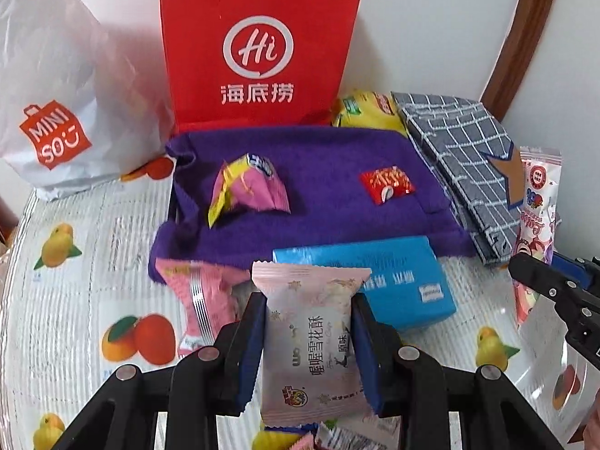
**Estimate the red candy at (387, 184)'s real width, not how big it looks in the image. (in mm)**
42 mm.

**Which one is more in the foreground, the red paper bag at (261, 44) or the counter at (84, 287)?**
The counter.

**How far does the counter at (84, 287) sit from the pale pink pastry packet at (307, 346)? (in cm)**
27.8 cm.

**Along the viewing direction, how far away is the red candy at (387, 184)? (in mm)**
349 mm.

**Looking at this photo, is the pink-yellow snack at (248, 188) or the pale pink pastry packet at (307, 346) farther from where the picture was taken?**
The pink-yellow snack.

